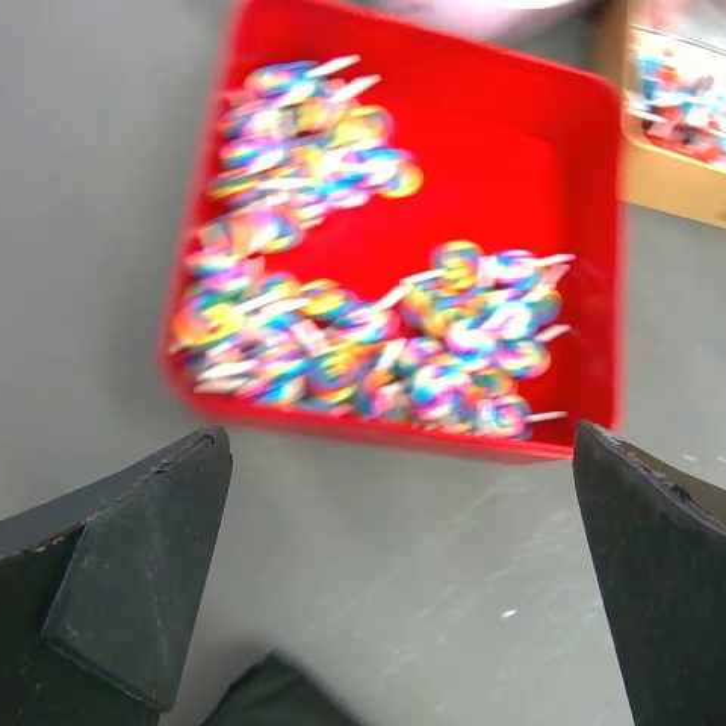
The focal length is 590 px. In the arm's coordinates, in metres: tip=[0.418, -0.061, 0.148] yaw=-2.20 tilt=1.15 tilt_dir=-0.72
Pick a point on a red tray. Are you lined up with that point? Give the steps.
Red tray: at (510, 132)
Going straight down, the gripper lands at: (345, 480)
Error right in the picture ≈ 0.087 m
Error up in the picture ≈ 0.192 m
Picture right, in the arm's axes = (cos(yaw), sin(yaw)) = (cos(-2.20), sin(-2.20)) = (-0.589, -0.808)
Picture up, in the arm's axes = (-sin(yaw), cos(yaw)) = (0.808, -0.589)
Move = error right · picture right + error up · picture up = 0.087 · (-0.589, -0.808) + 0.192 · (0.808, -0.589) = (0.104, -0.183) m
Target = tip + move = (0.418, -0.061) + (0.104, -0.183) = (0.522, -0.244) m
Length of the move = √(0.104² + (-0.183)²) = 0.210 m
Lined up (within 0.02 m)? 0.210 ≥ 0.02, so no
